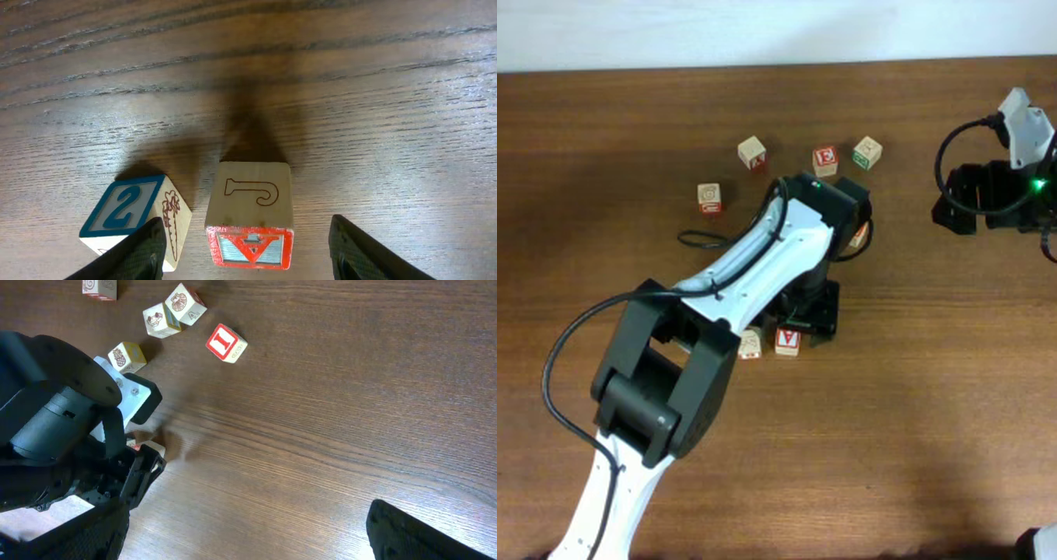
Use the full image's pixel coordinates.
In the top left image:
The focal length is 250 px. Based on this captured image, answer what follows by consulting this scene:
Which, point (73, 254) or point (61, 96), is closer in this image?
point (61, 96)

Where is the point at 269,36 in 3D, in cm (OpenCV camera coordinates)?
(0.6, -3.0, 7.1)

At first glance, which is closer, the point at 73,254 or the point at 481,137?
the point at 481,137

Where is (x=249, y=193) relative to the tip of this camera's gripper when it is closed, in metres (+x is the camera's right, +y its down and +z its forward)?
(0.001, -0.015, -0.004)

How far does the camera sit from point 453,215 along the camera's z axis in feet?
0.38

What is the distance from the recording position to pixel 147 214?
0.313 feet

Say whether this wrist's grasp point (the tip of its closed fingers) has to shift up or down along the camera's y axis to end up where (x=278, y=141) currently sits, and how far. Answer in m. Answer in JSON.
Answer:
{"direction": "up", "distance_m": 0.033}

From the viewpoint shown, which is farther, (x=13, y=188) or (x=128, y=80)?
(x=13, y=188)

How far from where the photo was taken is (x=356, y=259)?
0.07 meters

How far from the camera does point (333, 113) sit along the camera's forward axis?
86mm

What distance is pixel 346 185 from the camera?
0.11 m

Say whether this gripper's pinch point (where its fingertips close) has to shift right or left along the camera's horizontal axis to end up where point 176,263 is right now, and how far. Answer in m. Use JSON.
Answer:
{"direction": "left", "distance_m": 0.030}

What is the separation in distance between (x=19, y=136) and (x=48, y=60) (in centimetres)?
4.6

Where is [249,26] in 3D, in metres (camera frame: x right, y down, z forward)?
(0.000, -0.032, 0.070)

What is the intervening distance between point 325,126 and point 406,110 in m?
0.03

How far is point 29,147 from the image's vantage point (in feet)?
0.36

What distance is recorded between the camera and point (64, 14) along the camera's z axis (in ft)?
0.24

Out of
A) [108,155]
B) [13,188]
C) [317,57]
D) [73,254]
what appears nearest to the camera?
[317,57]

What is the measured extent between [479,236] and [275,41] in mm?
140

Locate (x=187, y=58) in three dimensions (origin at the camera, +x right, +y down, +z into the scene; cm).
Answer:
(-1.9, -2.5, 7.8)

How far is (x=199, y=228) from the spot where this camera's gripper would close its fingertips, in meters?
0.05

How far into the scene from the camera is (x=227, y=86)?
83 mm

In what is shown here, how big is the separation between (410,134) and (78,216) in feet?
0.55

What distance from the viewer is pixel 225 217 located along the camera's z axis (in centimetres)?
8.5

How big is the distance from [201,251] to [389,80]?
13.8 cm

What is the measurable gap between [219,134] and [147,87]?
1.17 inches

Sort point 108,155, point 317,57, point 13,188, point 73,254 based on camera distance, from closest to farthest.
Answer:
point 317,57 < point 108,155 < point 13,188 < point 73,254
